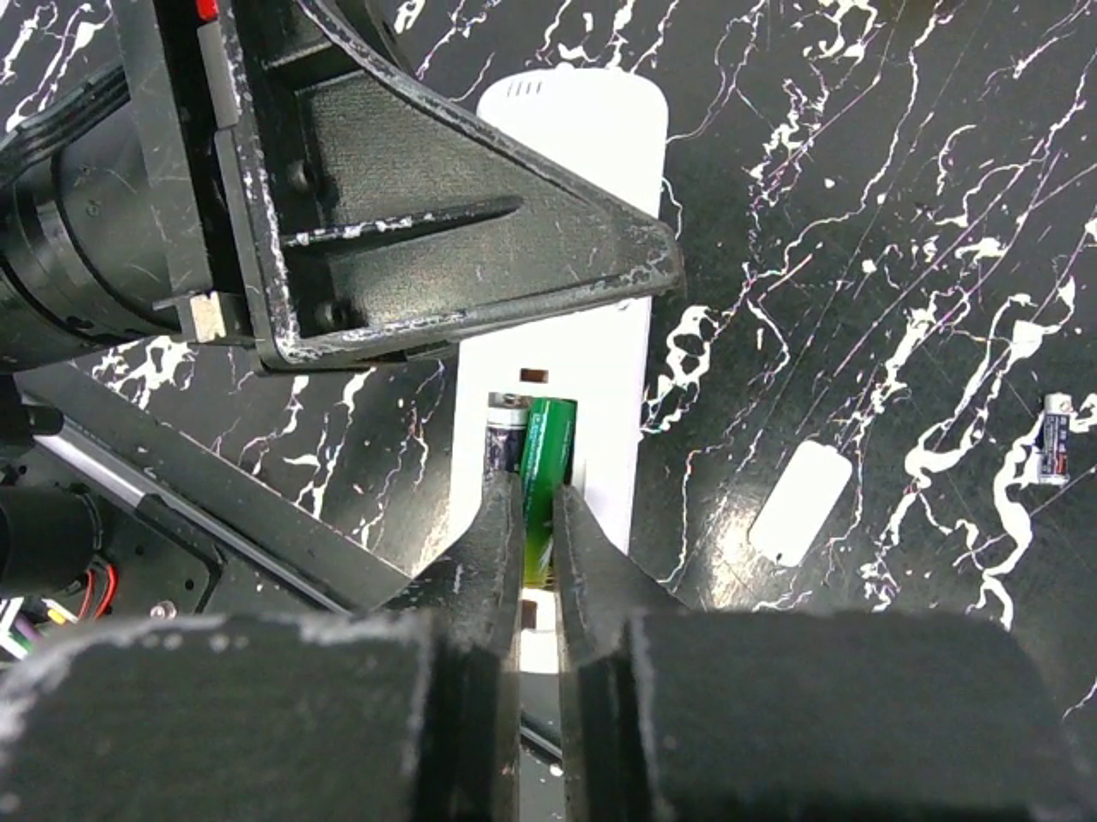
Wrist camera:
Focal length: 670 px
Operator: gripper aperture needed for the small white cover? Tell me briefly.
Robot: Around 3cm, I'd say.
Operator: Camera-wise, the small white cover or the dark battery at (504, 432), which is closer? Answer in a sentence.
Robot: It looks like the dark battery is nearer.
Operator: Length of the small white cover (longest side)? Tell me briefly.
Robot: Around 6cm long.
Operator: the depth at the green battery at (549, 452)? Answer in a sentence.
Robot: Its depth is about 15cm.
